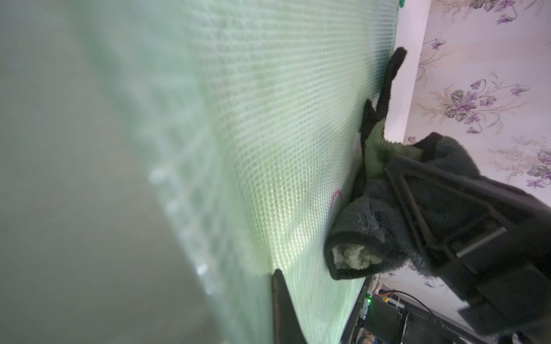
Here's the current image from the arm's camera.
**is the point at (475, 223) behind the point at (403, 226) depth-wise
(Y/N)**
N.

**Tell me the distance from the viewpoint to the point at (356, 56). Give it in metres.**
About 0.129 m.

**Say the depth of the point at (363, 72). Give it in metres.**
About 0.150 m.

